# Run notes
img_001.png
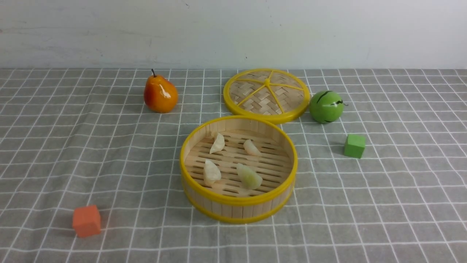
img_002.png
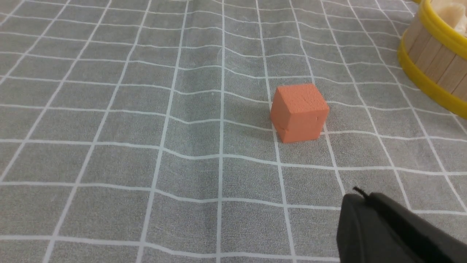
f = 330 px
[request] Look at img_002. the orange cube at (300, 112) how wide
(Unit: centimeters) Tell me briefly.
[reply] 5.3 cm
